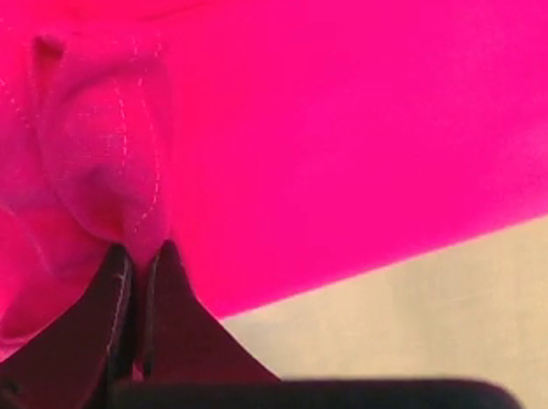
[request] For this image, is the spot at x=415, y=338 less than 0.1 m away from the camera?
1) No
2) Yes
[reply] 1
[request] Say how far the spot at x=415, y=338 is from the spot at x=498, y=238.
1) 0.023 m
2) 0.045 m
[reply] 2
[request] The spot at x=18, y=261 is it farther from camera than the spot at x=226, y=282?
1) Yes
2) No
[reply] 2
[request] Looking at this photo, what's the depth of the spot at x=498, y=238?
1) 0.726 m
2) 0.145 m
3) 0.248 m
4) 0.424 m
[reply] 3
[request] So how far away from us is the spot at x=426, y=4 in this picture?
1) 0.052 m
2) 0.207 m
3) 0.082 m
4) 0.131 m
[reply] 2
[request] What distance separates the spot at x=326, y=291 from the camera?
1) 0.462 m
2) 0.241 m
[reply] 2
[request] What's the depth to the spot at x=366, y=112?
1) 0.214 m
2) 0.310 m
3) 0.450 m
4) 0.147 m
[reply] 1
